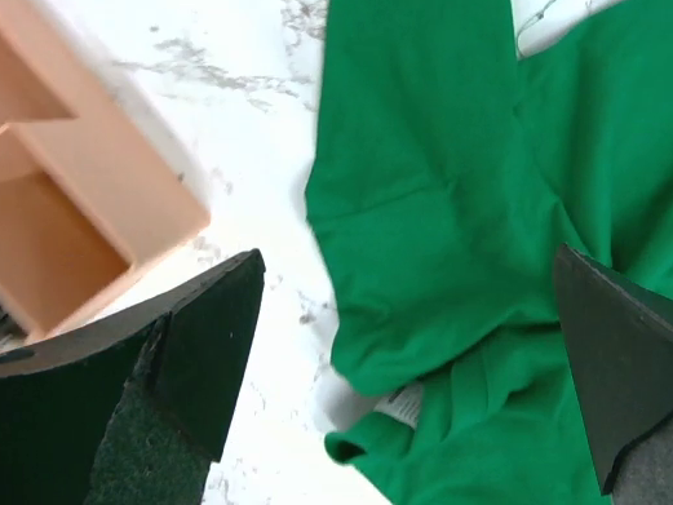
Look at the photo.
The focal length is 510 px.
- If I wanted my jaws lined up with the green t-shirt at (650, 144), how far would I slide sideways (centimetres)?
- 14.4 centimetres right
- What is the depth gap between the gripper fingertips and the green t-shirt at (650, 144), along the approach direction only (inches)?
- 5.3 inches
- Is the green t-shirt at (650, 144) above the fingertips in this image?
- yes
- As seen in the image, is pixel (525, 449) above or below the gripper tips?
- below
